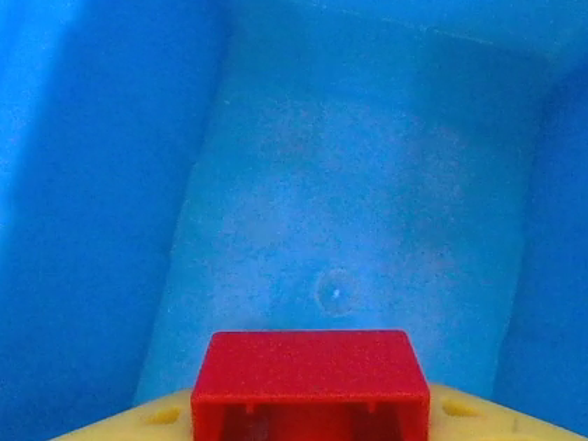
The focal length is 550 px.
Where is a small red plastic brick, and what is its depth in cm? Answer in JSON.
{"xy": [310, 419], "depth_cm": 7.5}
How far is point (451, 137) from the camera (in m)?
0.21
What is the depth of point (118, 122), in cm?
13.6
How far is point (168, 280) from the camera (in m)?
0.20
